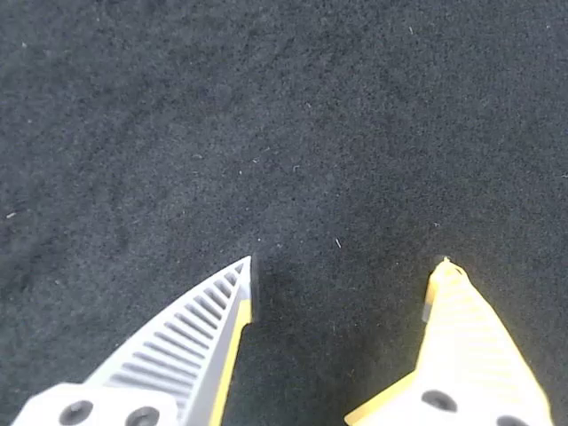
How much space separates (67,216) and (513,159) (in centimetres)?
18.5

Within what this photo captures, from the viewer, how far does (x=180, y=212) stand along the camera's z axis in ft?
0.48

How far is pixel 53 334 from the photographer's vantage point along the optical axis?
13.3 cm

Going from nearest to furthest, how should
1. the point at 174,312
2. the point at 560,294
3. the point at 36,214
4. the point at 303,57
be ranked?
the point at 174,312 → the point at 36,214 → the point at 303,57 → the point at 560,294

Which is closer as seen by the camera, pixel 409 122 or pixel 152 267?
pixel 152 267

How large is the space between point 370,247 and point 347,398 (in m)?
0.06

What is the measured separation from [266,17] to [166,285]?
4.26 inches

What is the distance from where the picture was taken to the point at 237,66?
0.504 ft

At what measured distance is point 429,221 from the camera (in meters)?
0.17

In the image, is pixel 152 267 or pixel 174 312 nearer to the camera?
pixel 174 312

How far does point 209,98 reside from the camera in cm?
15.0

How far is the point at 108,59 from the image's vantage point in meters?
0.14

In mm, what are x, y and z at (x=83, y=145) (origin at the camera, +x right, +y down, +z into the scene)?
(-65, -21, 139)

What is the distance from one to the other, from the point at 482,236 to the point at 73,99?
6.73 inches

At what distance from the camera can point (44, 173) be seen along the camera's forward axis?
135 millimetres

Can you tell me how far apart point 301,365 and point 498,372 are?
8.3 centimetres

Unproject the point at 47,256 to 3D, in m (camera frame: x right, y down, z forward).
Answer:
(-0.075, 0.016, 0.134)

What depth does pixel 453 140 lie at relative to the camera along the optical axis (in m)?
0.18

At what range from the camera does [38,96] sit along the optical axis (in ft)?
0.45

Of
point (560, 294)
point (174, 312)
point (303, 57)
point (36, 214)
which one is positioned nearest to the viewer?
point (174, 312)

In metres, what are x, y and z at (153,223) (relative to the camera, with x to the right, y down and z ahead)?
(-0.043, 0.005, 0.142)

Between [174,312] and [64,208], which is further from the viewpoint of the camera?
[64,208]

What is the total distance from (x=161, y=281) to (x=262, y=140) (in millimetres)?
63
